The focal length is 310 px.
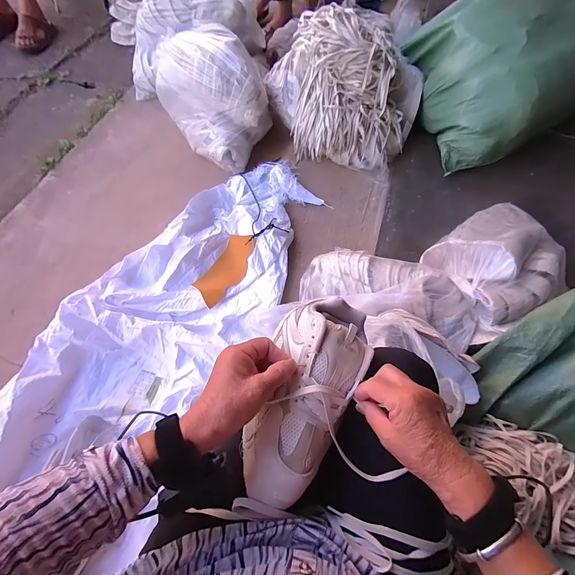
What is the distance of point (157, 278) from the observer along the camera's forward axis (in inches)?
38.46

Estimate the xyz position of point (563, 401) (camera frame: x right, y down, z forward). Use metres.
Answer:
(0.546, 0.226, 0.563)

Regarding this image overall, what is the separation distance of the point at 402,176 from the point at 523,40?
482 millimetres

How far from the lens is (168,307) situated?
2.861 ft

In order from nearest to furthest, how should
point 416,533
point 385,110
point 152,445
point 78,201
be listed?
point 152,445
point 416,533
point 385,110
point 78,201

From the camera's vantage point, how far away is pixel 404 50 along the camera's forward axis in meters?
1.19

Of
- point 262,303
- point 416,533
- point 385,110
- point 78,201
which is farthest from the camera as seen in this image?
point 78,201

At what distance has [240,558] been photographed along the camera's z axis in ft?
0.96

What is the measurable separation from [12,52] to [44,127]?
2.085ft

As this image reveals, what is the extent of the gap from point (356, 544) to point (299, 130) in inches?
44.51

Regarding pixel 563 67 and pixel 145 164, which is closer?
pixel 563 67

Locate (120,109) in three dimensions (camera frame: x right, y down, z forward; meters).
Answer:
(-0.690, -0.743, 1.383)

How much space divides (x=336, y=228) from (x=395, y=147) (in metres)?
0.40

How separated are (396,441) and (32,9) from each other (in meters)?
2.53

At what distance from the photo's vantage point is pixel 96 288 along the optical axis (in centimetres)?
89.1

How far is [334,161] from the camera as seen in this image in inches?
44.47

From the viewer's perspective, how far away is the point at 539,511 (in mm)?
507

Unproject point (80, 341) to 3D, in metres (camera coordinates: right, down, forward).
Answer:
(-0.516, 0.138, 0.823)

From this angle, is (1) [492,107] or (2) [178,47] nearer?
(1) [492,107]

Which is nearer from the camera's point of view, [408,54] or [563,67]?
[563,67]

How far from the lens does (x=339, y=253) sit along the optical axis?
843mm

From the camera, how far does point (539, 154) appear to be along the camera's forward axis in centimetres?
116.7

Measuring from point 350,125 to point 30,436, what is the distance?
122.5 cm
